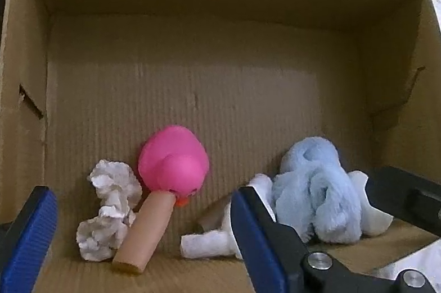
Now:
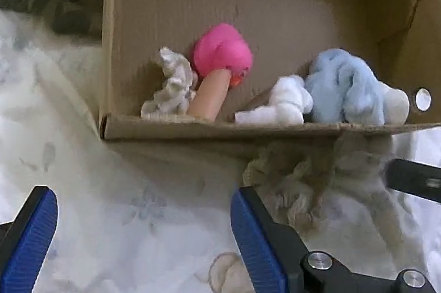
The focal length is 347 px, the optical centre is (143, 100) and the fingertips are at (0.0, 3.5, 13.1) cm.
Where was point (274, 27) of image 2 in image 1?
[242, 112]
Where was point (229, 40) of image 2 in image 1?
[176, 153]
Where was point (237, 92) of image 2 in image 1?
[188, 205]
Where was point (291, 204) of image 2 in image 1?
out of view
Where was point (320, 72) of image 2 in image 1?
[292, 173]
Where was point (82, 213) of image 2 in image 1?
out of view
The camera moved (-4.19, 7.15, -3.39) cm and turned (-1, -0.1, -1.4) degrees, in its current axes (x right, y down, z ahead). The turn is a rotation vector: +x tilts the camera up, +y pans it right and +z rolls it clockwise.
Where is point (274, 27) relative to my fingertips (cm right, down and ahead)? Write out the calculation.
Match in image 1: (242, 112)
Lens distortion: too large to triangulate
Depth by eye ~ 28.3 cm
Right of the camera ~ 11.4 cm
Down from the camera ~ -6.4 cm
Offset = (right, down, depth) - fingertips = (11.4, -6.4, 28.3) - (0.0, 3.5, 13.1) = (11.4, -9.9, 15.2) cm
Would closing now pinch that exact spot? no
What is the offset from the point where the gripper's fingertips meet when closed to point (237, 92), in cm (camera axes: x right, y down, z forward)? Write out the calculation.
Match in image 1: (188, 205)
Lens distortion: small
With the camera's turn undone = (188, 205) rotated by (1, 0.1, 1.4) degrees = (186, 200)
Parallax in y = 200 - 92 = 108 px
Pixels from centre = 200 - 100 = 100 px
Depth = (focal length * move down - pixels from centre * move ahead) / parallax = (347 * 7.15 - 100 * (-3.39)) / 108 = (2481.05 - (-339)) / 108 = 2820.05 / 108 = 26.1 cm
Right of the camera ~ 7.2 cm
Down from the camera ~ -0.7 cm
Offset = (right, down, depth) - fingertips = (7.2, -0.7, 26.1) - (0.0, 3.5, 13.1) = (7.2, -4.2, 13.0) cm
Would closing now pinch that exact spot? no
